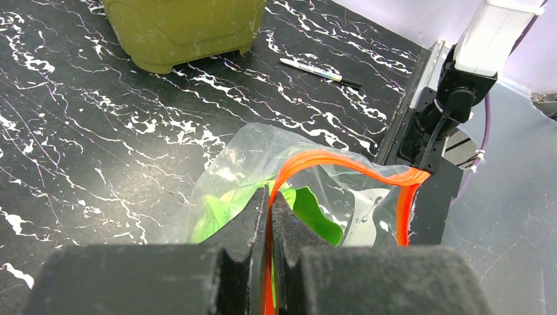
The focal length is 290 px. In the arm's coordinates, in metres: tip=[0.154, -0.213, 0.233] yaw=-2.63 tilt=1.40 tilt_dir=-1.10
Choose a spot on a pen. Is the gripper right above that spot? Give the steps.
Pen: pixel (308, 68)
Going straight down, the gripper lands at: (231, 268)
Offset right in the image ≈ 0.116 m
Offset up in the image ≈ 0.360 m
Image right, in the arm's axes = (cos(yaw), sin(yaw)) = (cos(-2.63), sin(-2.63)) = (-0.872, -0.490)
Image up, in the arm's axes = (-sin(yaw), cos(yaw)) = (0.490, -0.872)
Move = offset right × image right + offset up × image up = 0.116 × (-0.872, -0.490) + 0.360 × (0.490, -0.872) = (0.075, -0.371) m
New position = tip + move = (0.154, -0.213) + (0.075, -0.371) = (0.229, -0.584) m
Length of the move = √(0.075² + (-0.371)²) = 0.379 m
Lined up (within 0.02 m)? 0.379 ≥ 0.02, so no
